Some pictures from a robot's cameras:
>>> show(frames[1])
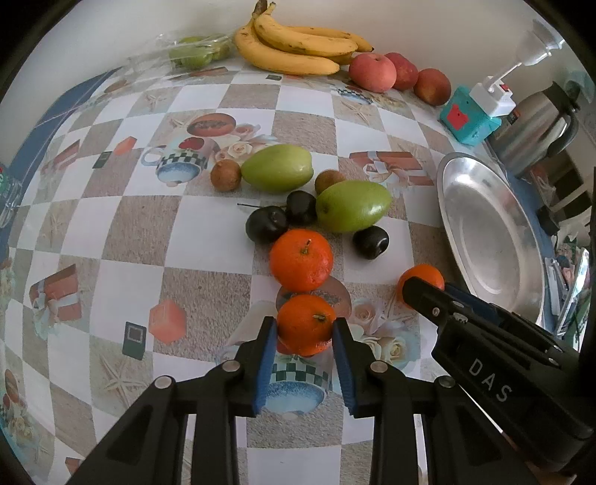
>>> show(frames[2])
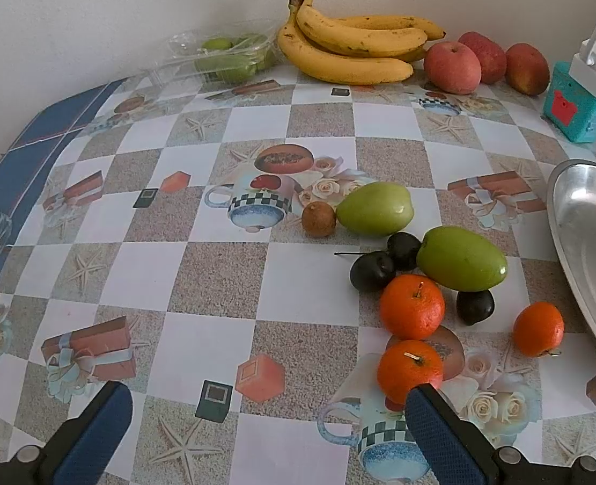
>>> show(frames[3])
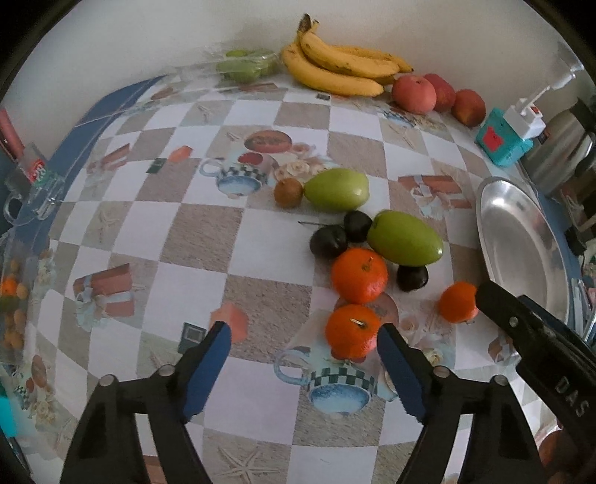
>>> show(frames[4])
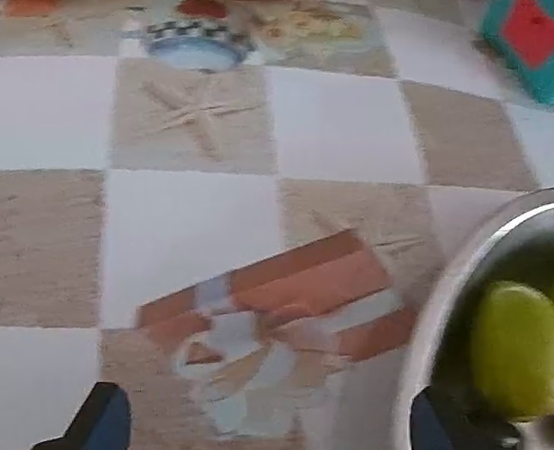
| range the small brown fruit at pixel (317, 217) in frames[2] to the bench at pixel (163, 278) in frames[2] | 123 millimeters |
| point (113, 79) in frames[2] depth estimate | 504 millimeters |
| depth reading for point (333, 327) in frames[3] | 138 millimeters |
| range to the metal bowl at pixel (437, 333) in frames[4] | 157 millimeters |
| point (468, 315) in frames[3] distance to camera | 140 millimeters |
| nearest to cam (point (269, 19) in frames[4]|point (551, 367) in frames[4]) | point (551, 367) in frames[4] |
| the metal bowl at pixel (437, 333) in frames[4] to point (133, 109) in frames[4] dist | 146 millimeters |
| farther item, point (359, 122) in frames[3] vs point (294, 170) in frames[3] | point (359, 122) in frames[3] |
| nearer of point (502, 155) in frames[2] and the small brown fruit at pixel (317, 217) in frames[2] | the small brown fruit at pixel (317, 217) in frames[2] |
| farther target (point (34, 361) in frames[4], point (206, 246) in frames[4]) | point (206, 246) in frames[4] |
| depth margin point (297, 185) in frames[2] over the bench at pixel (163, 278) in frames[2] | 41 millimeters |
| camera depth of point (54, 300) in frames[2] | 233 millimeters |
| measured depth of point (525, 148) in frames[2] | 289 millimeters |
